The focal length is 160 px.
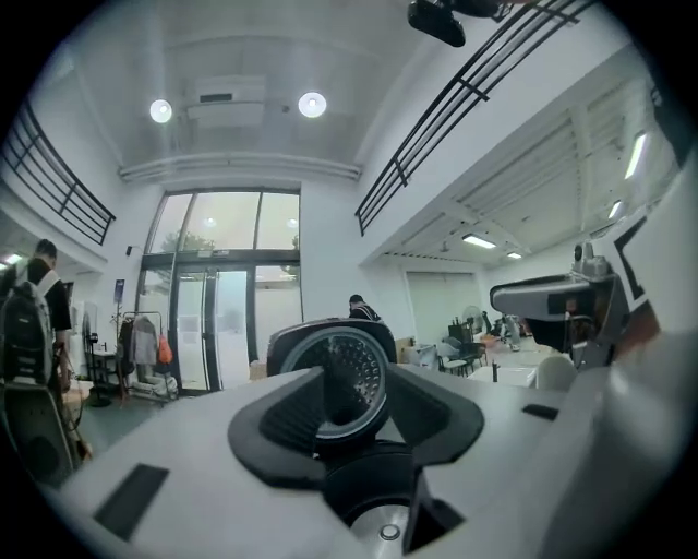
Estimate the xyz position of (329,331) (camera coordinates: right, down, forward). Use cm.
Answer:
(-4.3, 9.1, 30.4)

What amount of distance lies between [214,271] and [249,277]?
28.38 inches

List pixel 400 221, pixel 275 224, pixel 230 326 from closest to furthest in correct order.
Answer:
pixel 400 221 < pixel 230 326 < pixel 275 224

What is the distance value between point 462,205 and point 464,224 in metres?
0.62

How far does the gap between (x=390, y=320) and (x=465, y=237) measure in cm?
211.0

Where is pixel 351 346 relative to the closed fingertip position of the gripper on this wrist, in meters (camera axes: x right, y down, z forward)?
(-0.010, 0.074, 0.209)

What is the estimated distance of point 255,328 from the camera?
2.67 meters

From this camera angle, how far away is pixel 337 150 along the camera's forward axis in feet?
11.02

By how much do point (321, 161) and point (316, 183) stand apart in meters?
0.55

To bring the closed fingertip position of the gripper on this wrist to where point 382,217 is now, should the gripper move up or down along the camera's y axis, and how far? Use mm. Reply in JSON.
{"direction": "up", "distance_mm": 1116}

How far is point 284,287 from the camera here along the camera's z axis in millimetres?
3035

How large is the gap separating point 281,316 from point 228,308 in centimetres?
101.0

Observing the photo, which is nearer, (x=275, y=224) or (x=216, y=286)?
(x=216, y=286)

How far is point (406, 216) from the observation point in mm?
2012

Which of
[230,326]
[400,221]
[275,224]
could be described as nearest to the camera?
[400,221]

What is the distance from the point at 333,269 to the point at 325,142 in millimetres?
3026

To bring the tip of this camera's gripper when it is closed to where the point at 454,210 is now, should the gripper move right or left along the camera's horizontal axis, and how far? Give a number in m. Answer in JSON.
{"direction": "right", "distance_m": 1.347}

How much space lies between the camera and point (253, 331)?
263.8cm

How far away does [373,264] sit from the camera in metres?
3.55

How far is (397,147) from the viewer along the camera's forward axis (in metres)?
2.30

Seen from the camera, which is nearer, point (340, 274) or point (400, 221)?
point (400, 221)

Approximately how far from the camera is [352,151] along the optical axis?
3.33 metres

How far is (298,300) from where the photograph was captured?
306.8 cm

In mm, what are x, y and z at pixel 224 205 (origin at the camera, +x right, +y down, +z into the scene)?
(-2864, -1736, 2927)

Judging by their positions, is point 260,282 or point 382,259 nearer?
point 260,282

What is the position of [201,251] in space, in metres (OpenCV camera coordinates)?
(-2.946, -0.621, 2.514)

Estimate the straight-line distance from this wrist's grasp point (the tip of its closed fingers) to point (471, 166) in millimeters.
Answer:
1835
